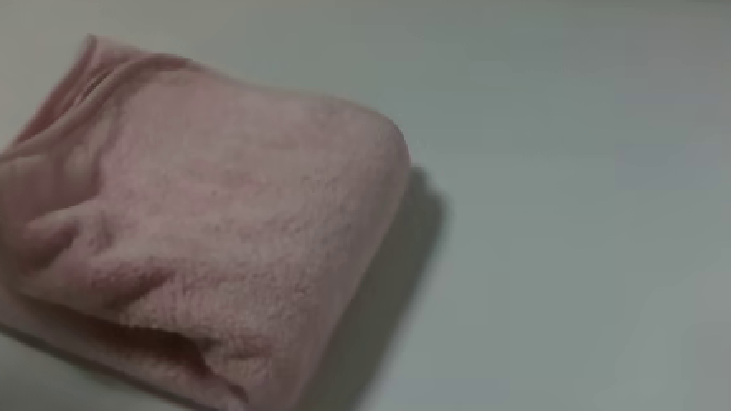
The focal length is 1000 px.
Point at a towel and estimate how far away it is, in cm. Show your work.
Location: (192, 230)
Edges: (5, 147), (357, 287)
Span in pixels = sqrt((357 - 5)^2 + (287 - 147)^2) = 379 px
Actual span: about 16.1 cm
Depth = focal length * actual span / span in pixels = 1000 * 16.1 / 379 = 42.5 cm
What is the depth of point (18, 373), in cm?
43.0
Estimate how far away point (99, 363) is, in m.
0.436
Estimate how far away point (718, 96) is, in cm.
59.7
